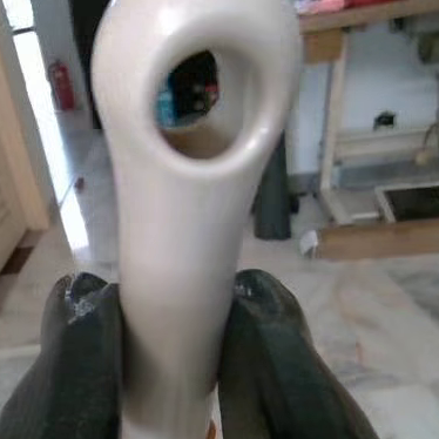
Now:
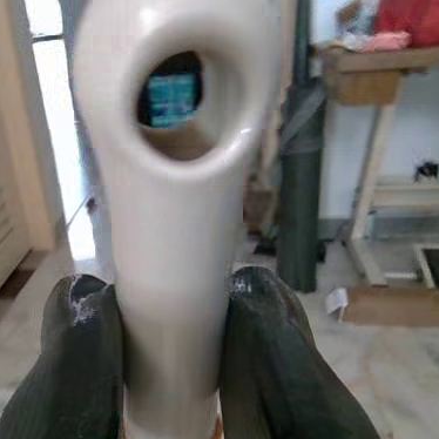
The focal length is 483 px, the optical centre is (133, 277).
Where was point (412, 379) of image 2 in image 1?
[376, 299]
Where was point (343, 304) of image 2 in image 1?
[314, 244]
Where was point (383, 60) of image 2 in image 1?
[326, 21]
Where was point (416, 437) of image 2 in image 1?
[379, 343]
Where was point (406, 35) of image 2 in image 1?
out of view
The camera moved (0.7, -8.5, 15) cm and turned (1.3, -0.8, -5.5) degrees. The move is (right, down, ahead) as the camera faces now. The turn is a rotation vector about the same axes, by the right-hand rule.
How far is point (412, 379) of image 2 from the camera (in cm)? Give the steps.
In image 1: (376, 299)
Lens distortion: small
With the camera's turn undone = (376, 299) rotated by (-1.3, 0.8, 5.5) degrees = (381, 334)
Shift in y = 334 - 379 = -45 px
Pixels from centre = 334 - 277 = 57 px
Depth = (focal length * move down - pixels from centre * move ahead) / shift = (483 * (-8.5) - 57 * 15) / (-45) = (-4105.5 - 855) / (-45) = -4960.5 / (-45) = 110.2 cm
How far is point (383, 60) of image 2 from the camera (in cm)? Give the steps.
In image 1: (326, 21)
Lens distortion: small
With the camera's turn undone = (326, 21) rotated by (-1.3, 0.8, 5.5) degrees = (355, 53)
Shift in x = 355 - 383 = -28 px
Pixels from centre = 355 - 133 = 222 px
Depth = (focal length * move right - pixels from centre * move ahead) / shift = (483 * 0.7 - 222 * 15) / (-28) = (338.1 - 3330) / (-28) = -2991.9 / (-28) = 106.9 cm
